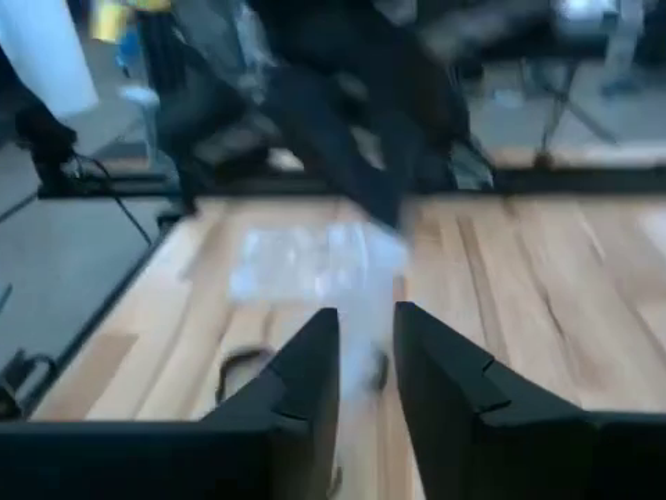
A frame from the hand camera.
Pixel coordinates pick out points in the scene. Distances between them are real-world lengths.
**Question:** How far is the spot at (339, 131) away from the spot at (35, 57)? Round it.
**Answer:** approx 443 centimeters

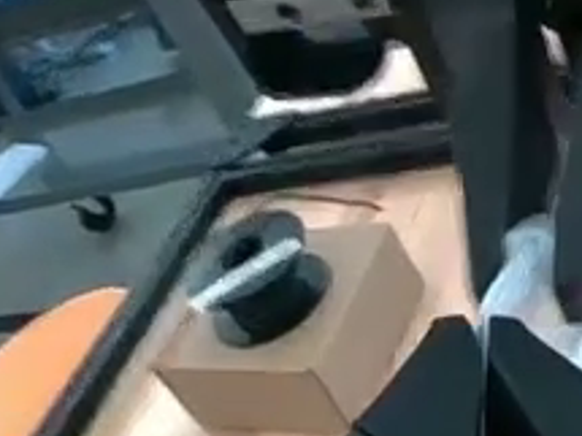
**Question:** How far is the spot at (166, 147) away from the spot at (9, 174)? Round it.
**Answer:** approx 49 centimeters

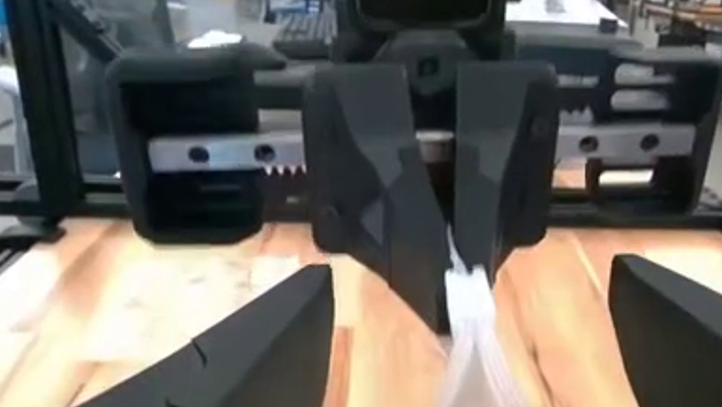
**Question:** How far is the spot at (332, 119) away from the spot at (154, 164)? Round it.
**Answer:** approx 6 centimeters

